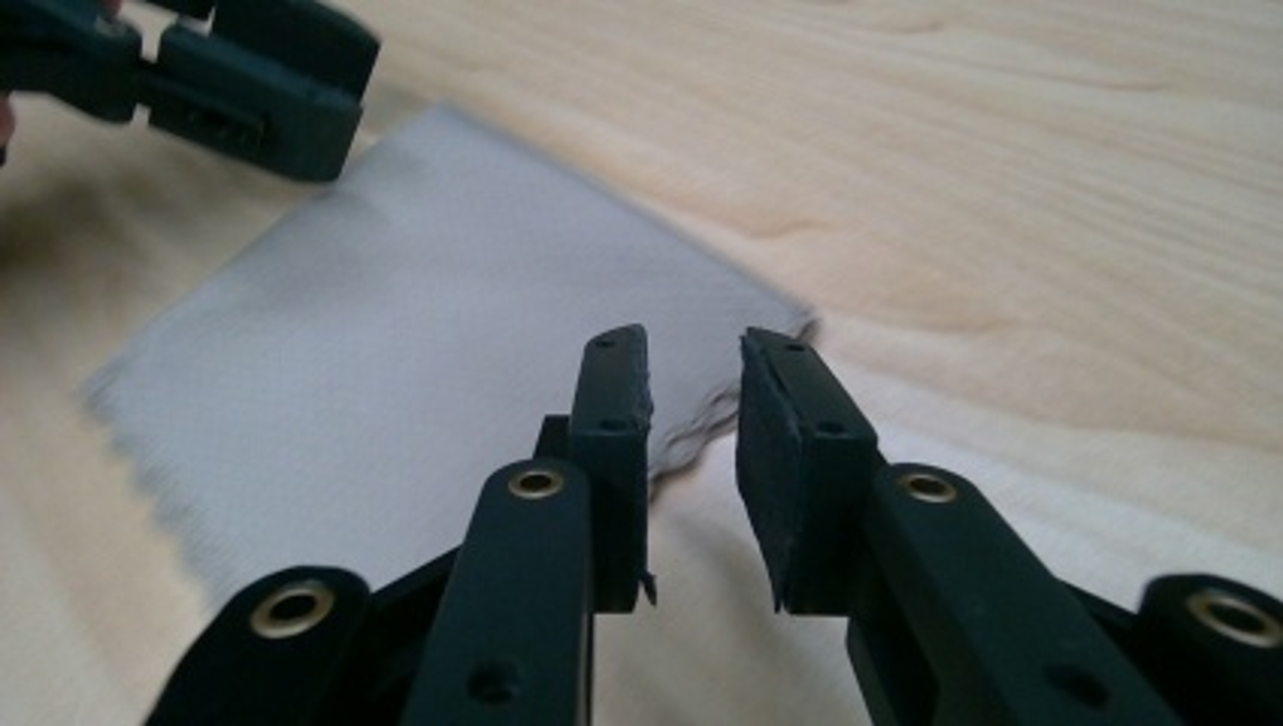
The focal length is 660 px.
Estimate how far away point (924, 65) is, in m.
0.196
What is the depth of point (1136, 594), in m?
0.111
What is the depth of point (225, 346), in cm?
16.9
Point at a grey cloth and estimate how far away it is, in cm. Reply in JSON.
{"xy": [319, 403], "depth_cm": 15.4}
